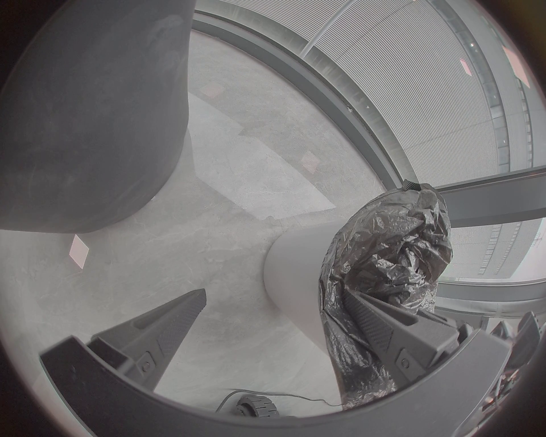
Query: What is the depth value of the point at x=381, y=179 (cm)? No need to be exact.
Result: 52 centimetres
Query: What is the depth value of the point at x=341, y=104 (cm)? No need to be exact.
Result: 39 centimetres
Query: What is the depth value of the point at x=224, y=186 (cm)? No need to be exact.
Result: 26 centimetres
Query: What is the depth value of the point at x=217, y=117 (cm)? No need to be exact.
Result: 26 centimetres
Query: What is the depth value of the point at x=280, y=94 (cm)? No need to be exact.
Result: 34 centimetres
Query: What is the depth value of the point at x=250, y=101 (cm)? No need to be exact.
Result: 30 centimetres
